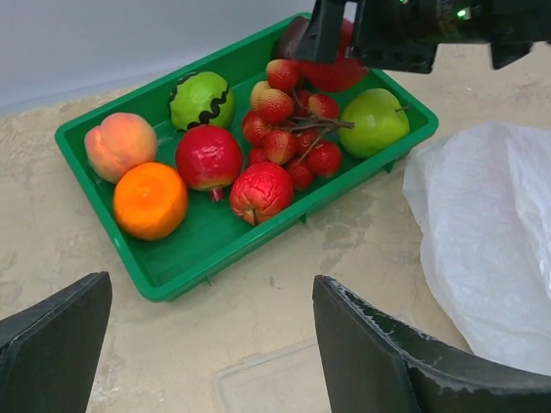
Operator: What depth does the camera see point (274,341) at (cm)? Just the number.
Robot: 41.4
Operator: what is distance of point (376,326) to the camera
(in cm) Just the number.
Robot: 9.8
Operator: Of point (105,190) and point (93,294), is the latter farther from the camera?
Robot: nope
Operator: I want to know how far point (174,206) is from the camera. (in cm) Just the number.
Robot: 42.5
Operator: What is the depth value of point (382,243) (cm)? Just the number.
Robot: 47.5
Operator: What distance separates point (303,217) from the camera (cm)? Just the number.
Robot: 46.1
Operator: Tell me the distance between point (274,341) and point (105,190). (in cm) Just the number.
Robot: 25.1
